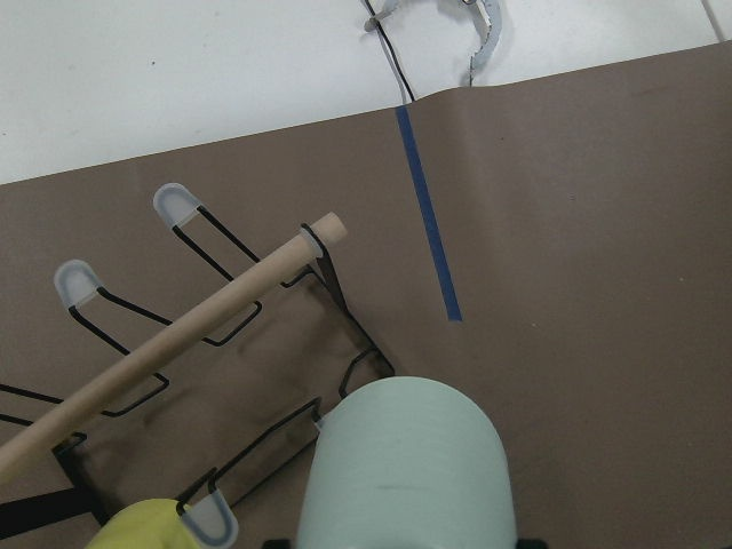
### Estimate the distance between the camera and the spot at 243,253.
About 44.0 centimetres from the camera.

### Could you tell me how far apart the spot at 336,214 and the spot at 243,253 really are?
Approximately 8.4 centimetres.

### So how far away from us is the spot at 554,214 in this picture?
Somewhere near 44.7 centimetres.

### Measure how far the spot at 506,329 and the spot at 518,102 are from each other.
It comes to 20.5 centimetres.

